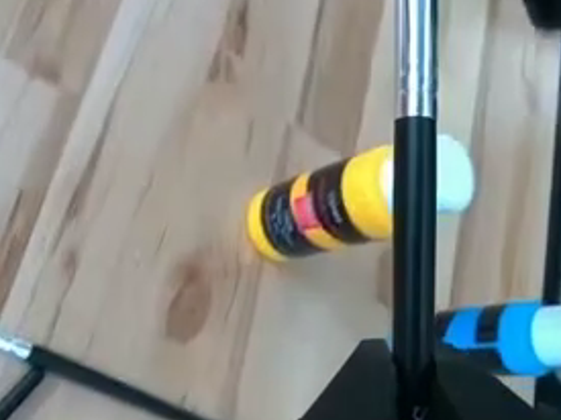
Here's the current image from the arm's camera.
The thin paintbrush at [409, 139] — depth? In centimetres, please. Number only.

9.8

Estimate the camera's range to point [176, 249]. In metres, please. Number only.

0.268

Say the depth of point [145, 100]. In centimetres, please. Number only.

27.4

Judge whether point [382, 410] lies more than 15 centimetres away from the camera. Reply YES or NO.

NO

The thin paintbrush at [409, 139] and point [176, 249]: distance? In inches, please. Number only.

7.2

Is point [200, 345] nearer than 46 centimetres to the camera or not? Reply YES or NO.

YES

